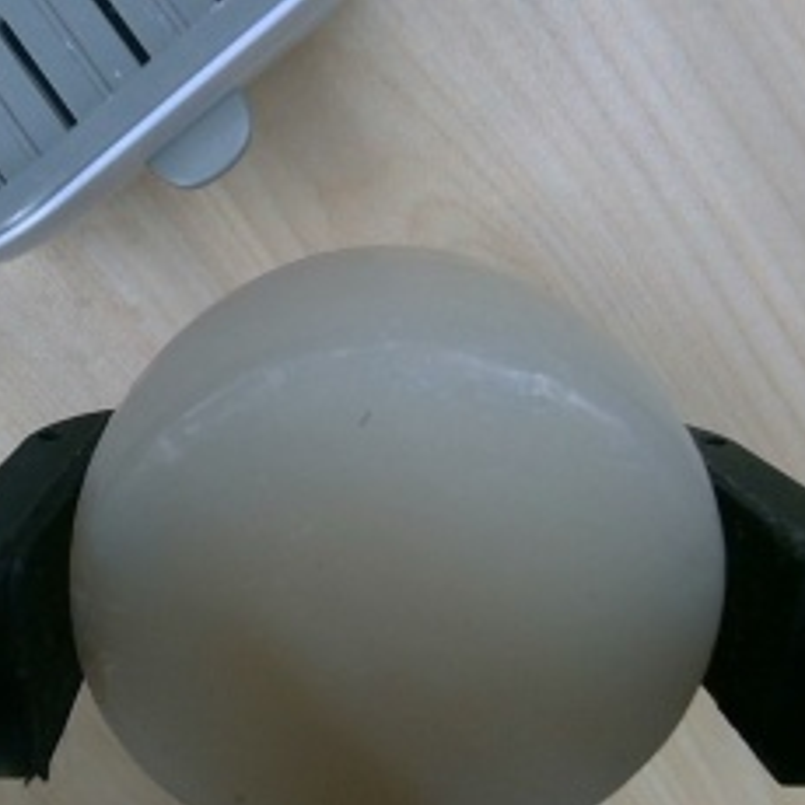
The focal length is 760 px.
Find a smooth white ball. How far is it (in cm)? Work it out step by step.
Position in the image: (400, 540)
Endpoints: (75, 542), (719, 542)
Size in the image = 719 − 75 = 644 px
Actual size ≈ 6.2 cm
Distance = focal length × actual size / size in the image = 760 × 6.2 / 644 = 7.3 cm
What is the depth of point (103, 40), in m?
0.130
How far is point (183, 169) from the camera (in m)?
0.121
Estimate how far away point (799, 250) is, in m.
0.177
